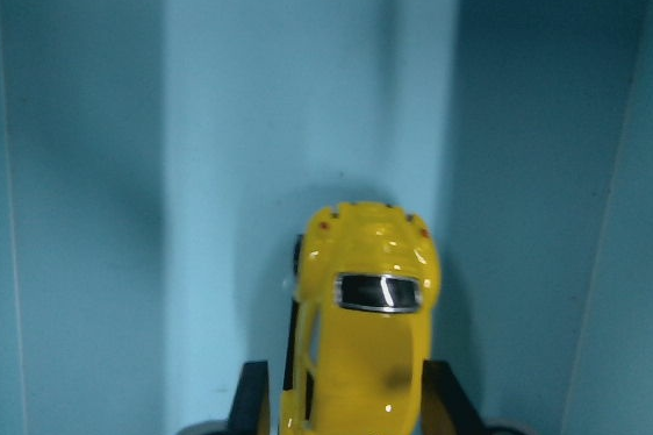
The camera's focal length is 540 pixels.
TCP delta to the yellow beetle car seen at 367,270 (metres; use signs: + is right and up and forward): (0.006, 0.038, 0.002)
